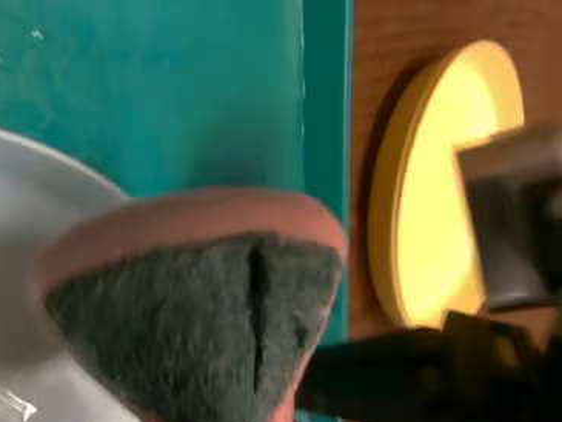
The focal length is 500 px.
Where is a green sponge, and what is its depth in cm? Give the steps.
Location: (190, 321)
Edges: (129, 402), (248, 234)
Size in the image = √((248 - 129)² + (402 - 234)²) = 206 px
True size ≈ 3.7 cm
Depth = focal length × true size / size in the image = 500 × 3.7 / 206 = 9.0 cm
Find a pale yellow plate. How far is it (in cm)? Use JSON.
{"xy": [459, 105], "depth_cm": 31.7}
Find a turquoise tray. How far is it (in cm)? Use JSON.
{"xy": [185, 93], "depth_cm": 16.8}
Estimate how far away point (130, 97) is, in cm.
15.3
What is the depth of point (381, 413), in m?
0.132
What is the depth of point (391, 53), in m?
0.260
